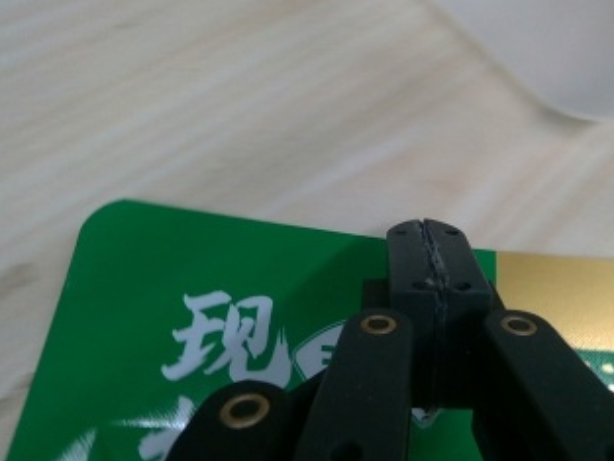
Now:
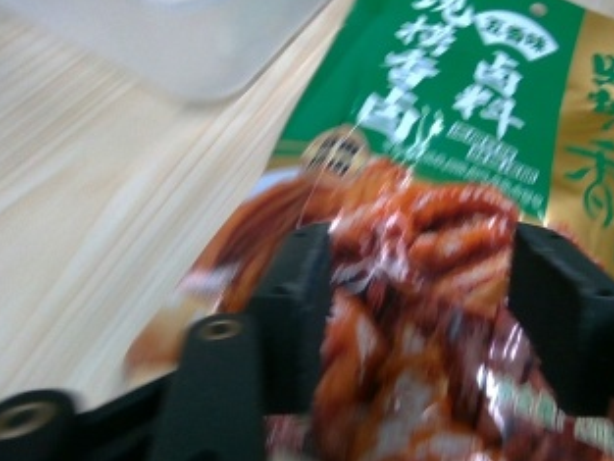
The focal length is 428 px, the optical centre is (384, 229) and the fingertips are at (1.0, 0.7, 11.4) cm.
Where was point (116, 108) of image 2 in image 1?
[465, 92]
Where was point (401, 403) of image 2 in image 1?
out of view
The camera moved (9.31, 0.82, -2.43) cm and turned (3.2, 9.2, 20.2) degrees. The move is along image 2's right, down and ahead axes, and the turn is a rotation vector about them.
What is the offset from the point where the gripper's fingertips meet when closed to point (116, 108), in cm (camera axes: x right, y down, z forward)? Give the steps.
Match in image 1: (465, 92)
Lens distortion: small
Corrected for the turn = (465, 92) rotated by (-3.2, -9.2, -20.2) degrees = (349, 111)
Disparity in x = 349 - 116 = 233 px
Pixels from centre = 349 - 384 = -35 px
Depth = (focal length · move right - pixels from centre · move ahead) / disparity = (428 · 9.31 - (-35) · (-2.43)) / 233 = (3984.68 - 85.05) / 233 = 3899.63 / 233 = 16.7 cm
Right of the camera ≈ -10.6 cm
Down from the camera ≈ -4.8 cm
From the fingertips = (right, down, depth) - fingertips = (-10.6, -4.8, 16.7) - (1.0, 0.7, 11.4) = (-11.6, -5.5, 5.3) cm
Between the fingers? no
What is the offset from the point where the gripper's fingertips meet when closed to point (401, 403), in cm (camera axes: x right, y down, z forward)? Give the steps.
Match in image 1: out of view, so can't triangulate
Estimated depth ≈ 12.2 cm
Right of the camera = (x - centre x) · depth / focal length = (401 - 384) · 12.2 / 428 = 0.5 cm
Down from the camera = (y - centre y) · depth / focal length = (403 - 229) · 12.2 / 428 = 5.0 cm
From the fingertips = (right, down, depth) - fingertips = (0.5, 5.0, 12.2) - (1.0, 0.7, 11.4) = (-0.5, 4.3, 0.8) cm
Between the fingers? no
